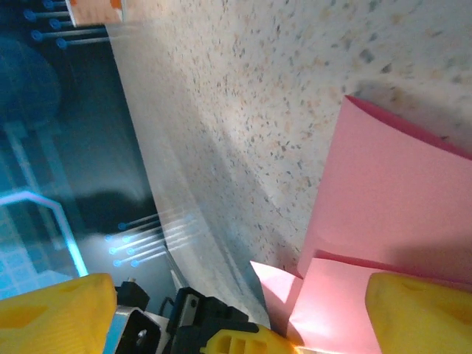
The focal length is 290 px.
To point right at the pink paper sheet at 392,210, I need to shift 4.7 cm right and 2.4 cm up.
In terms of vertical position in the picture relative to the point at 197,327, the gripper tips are further up.
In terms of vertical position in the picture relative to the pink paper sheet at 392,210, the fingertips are further down.
